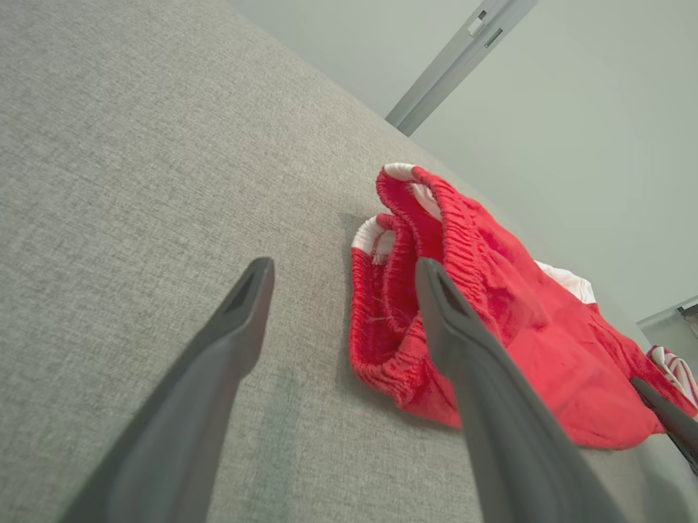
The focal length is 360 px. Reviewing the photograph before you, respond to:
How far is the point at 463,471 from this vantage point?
16.5cm

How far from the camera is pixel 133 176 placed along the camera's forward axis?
0.454ft

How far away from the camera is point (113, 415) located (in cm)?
9.9

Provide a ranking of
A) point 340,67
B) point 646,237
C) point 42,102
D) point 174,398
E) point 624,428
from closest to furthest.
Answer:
point 174,398 < point 42,102 < point 624,428 < point 340,67 < point 646,237

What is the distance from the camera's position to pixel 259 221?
16.7cm

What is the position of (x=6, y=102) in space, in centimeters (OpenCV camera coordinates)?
(-12.6, -5.9, 12.1)

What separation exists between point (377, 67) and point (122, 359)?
2.168ft

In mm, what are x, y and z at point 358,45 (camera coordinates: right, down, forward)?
(18, -372, 607)

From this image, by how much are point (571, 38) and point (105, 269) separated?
728mm

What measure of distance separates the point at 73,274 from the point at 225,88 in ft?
0.485

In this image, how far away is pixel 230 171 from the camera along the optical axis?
0.173 meters

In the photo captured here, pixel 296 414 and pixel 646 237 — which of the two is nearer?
pixel 296 414

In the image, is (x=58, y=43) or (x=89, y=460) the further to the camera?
(x=58, y=43)

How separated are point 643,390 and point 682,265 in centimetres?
83.0

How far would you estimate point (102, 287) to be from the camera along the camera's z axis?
0.112 m

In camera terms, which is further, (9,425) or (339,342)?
(339,342)

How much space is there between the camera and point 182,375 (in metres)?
0.069

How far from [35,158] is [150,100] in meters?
0.064

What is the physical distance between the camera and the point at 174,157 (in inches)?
6.13

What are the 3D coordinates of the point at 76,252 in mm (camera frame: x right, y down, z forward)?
(-88, -3, 112)

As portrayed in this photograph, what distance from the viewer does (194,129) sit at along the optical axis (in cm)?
17.3

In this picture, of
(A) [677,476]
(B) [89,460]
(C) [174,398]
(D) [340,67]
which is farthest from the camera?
(D) [340,67]

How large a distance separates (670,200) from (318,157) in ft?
2.830
